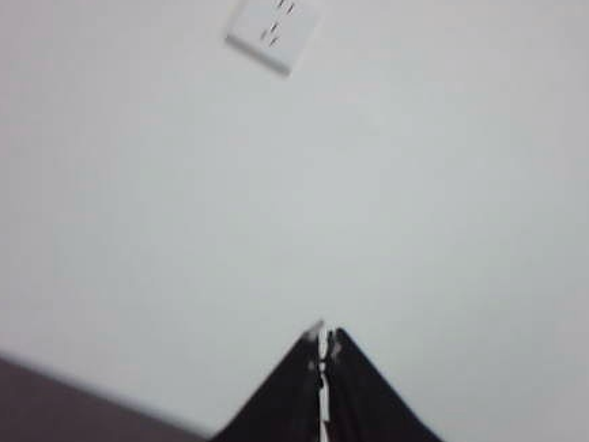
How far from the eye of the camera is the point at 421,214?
2.678 ft

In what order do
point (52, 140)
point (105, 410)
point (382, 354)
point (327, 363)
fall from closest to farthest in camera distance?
1. point (327, 363)
2. point (52, 140)
3. point (105, 410)
4. point (382, 354)

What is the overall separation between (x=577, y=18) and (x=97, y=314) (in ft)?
2.371

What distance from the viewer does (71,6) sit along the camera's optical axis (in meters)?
0.696

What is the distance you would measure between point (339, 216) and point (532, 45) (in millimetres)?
339

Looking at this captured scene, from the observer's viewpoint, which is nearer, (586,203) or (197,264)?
(197,264)

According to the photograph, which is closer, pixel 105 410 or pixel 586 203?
pixel 105 410

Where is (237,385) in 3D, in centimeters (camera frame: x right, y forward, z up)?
(-7.5, 82.9, -21.7)

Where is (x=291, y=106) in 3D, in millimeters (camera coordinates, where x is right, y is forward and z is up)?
(-3, 758, 141)

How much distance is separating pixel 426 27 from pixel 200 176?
1.107ft

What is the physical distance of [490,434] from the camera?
914mm

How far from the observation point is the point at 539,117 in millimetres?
814

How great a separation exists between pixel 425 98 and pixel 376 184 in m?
0.127

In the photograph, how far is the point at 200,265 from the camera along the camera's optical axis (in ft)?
2.569

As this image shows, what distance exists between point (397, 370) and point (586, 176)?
37.9 centimetres

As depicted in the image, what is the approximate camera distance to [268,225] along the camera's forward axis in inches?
30.94

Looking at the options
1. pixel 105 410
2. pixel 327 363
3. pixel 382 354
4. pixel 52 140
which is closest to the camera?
pixel 327 363

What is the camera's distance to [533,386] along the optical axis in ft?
2.978

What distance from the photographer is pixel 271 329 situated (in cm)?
81.8

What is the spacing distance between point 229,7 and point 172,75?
4.09 inches

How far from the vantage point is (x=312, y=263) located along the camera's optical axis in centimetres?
80.7

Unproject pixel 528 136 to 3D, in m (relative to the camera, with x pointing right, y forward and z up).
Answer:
(0.315, 0.818, 0.114)

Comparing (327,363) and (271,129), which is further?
(271,129)
